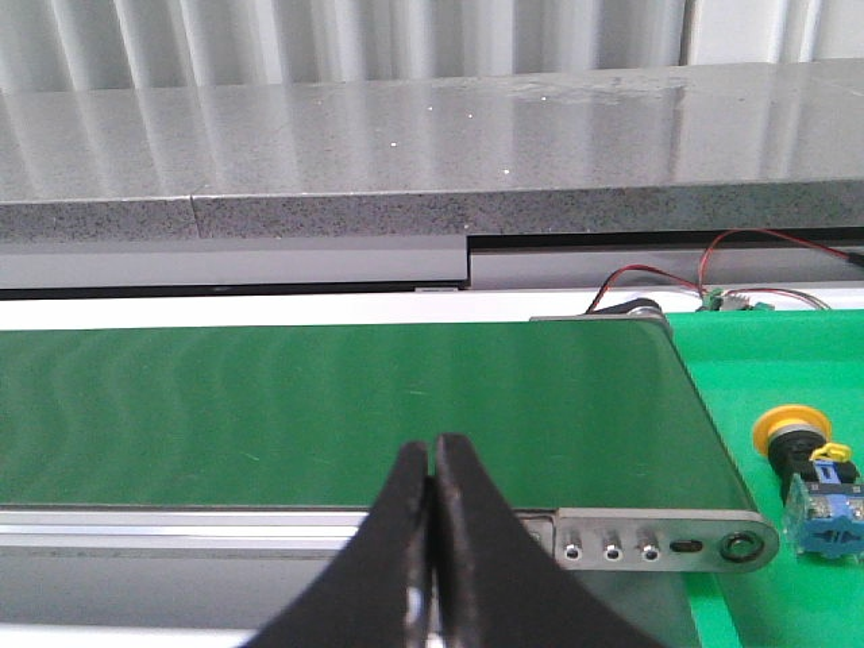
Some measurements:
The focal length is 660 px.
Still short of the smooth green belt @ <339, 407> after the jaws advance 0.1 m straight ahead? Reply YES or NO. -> YES
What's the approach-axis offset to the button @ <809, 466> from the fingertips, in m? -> 0.181
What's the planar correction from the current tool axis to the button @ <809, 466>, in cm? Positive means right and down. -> (18.1, 11.5)
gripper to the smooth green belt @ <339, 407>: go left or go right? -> left
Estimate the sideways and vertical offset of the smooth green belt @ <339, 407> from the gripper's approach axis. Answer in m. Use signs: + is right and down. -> (-0.047, 0.088)
